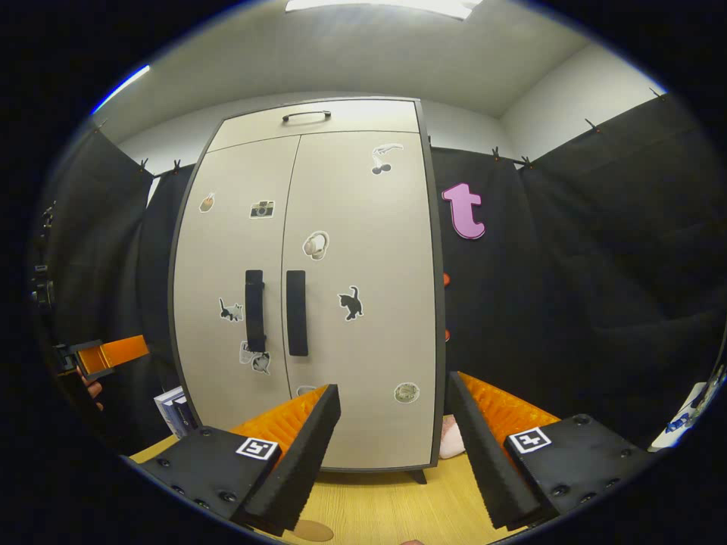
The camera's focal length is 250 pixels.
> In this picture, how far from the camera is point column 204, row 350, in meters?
0.384 m.
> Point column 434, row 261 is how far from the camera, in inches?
16.8 in.
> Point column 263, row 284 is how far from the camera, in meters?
0.406 m.
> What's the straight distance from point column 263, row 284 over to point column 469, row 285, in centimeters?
92.7 cm.
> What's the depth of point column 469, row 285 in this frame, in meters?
1.047 m.
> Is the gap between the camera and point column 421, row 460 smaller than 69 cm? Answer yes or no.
Yes.
